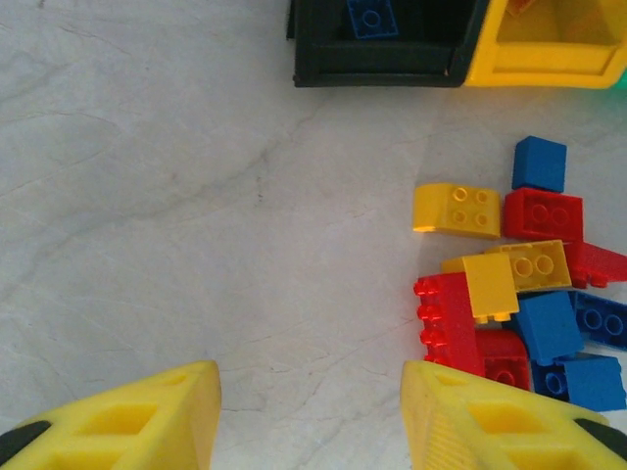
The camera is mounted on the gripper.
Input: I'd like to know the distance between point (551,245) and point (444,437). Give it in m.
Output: 0.245
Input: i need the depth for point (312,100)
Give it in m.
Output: 0.282
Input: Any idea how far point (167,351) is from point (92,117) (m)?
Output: 0.164
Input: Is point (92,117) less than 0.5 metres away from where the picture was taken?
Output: Yes.
